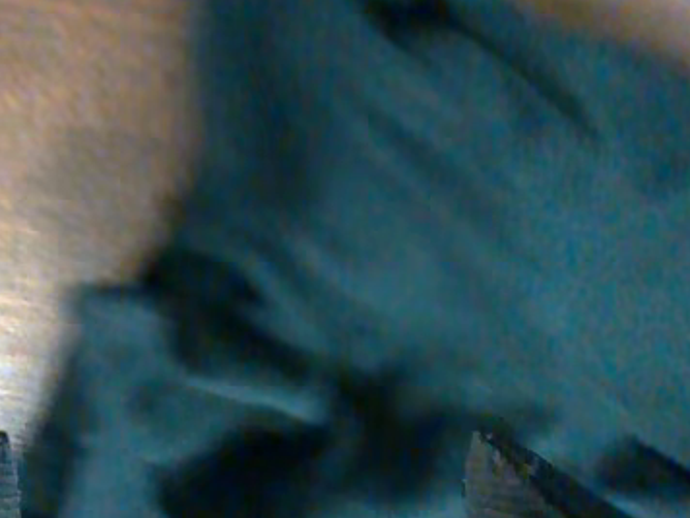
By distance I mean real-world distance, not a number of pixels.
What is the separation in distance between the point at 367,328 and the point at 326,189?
4.0cm

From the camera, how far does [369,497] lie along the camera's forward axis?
0.588 ft

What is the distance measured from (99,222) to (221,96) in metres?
0.045

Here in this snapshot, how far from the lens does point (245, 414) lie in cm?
17.5

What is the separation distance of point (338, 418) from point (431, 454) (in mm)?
27

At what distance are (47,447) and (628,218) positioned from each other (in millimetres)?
167

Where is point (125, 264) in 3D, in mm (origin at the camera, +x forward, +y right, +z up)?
(159, -58, -2)

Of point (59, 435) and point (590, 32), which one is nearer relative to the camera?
point (590, 32)

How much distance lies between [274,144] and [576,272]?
0.082 m

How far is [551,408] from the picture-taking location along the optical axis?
7.15 inches

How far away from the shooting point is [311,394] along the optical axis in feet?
0.572

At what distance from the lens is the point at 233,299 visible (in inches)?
6.45

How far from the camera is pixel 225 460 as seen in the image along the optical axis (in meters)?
0.179

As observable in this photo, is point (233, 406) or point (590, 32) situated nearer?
point (590, 32)

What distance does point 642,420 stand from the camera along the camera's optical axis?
0.185m

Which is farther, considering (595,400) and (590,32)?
(595,400)

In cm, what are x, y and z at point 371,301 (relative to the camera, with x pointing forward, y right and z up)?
(16.8, 0.6, -1.1)

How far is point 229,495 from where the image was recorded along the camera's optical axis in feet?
0.592

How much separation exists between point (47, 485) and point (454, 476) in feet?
0.382

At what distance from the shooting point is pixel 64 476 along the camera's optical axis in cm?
17.5

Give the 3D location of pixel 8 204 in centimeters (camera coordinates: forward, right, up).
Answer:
(15.2, -8.7, 1.4)
